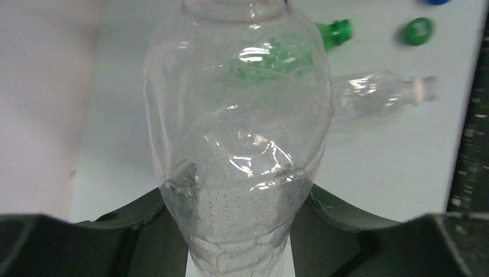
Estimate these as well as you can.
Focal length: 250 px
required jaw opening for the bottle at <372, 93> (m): 0.06
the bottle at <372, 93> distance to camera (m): 0.29
